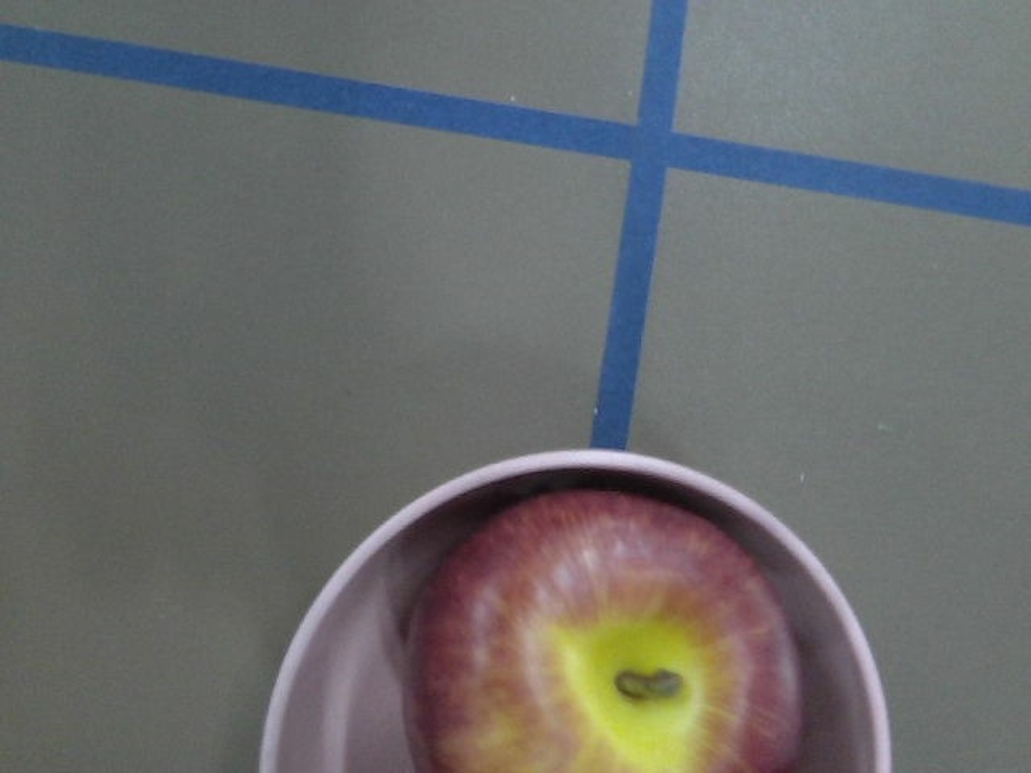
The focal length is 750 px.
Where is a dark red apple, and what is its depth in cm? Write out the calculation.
Pixel: (600, 635)
Edges: (411, 631), (790, 631)
Size in the image = 790 - 411 = 379 px
Real size: about 8.4 cm
Depth = focal length * real size / size in the image = 750 * 8.4 / 379 = 16.6 cm
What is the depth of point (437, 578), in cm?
16.9
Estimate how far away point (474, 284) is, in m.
0.201
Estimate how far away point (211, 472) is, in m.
0.197
